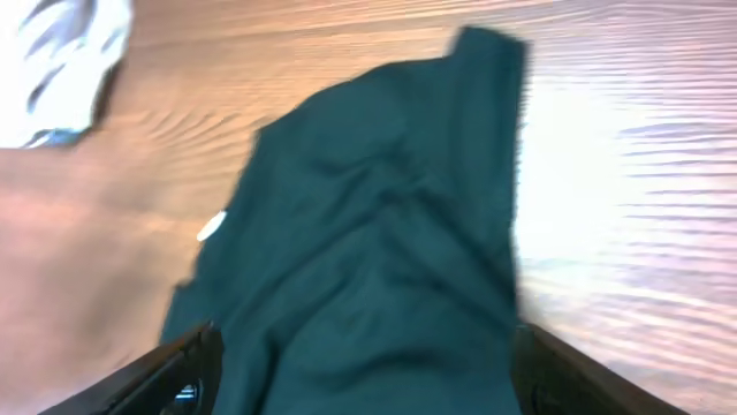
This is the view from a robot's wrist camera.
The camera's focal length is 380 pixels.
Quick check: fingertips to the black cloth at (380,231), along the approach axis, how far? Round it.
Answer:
About 9 inches
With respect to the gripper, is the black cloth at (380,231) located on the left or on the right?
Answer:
Right
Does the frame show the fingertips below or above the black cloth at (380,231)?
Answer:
Below
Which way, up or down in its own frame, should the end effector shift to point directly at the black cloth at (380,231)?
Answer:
Down
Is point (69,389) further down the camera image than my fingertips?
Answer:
Yes
